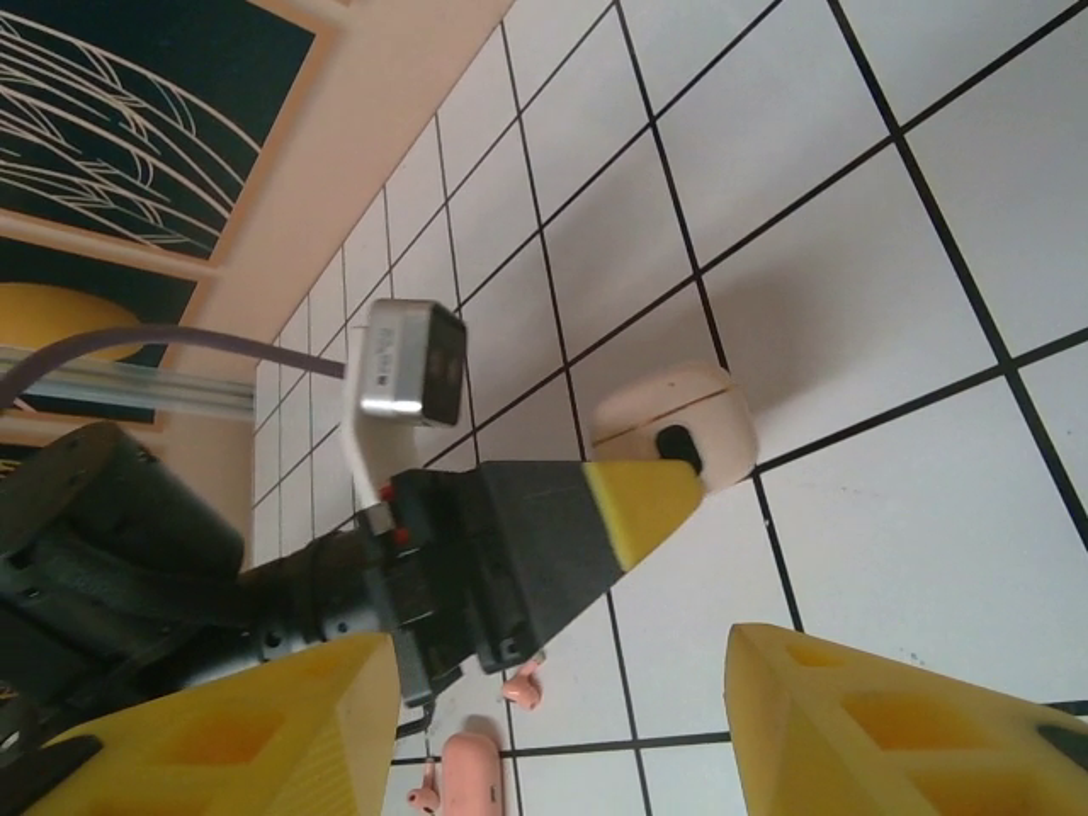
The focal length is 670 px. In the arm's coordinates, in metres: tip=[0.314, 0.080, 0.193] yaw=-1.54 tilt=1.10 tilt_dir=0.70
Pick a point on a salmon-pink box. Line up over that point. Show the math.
Salmon-pink box: at (471, 770)
Spot straight below the gripper: (1028, 636)
Offset right in the image ≈ -0.285 m
Offset up in the image ≈ -0.070 m
Image right, in the arm's axes = (cos(yaw), sin(yaw)) = (cos(-1.54), sin(-1.54)) = (0.031, -1.000)
Image up, in the arm's axes = (-sin(yaw), cos(yaw)) = (1.000, 0.031)
Move = offset right × image right + offset up × image up = -0.285 × (0.031, -1.000) + (-0.070) × (1.000, 0.031) = (-0.079, 0.283) m
New position = tip + move = (0.314, 0.080) + (-0.079, 0.283) = (0.235, 0.363) m
Length of the move = √((-0.079)² + 0.283²) = 0.294 m
Lined up before moving (within 0.02 m)? 0.294 ≥ 0.02, so no
